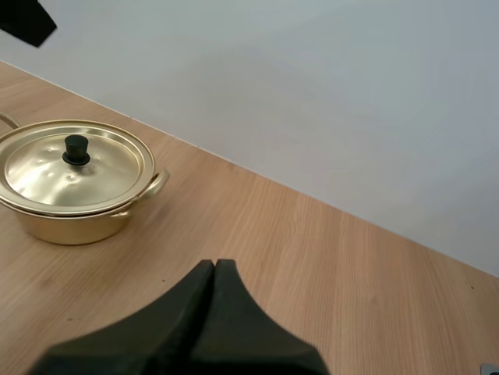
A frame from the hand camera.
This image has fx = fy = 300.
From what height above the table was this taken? 32.3 centimetres
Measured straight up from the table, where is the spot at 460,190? 12.3 centimetres
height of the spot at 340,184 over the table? 4.6 centimetres
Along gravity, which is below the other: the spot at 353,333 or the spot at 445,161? the spot at 353,333
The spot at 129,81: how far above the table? 7.0 centimetres
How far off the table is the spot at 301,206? 0.0 centimetres
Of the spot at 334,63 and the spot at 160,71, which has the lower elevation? the spot at 160,71
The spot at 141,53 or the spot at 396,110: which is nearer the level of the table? the spot at 141,53
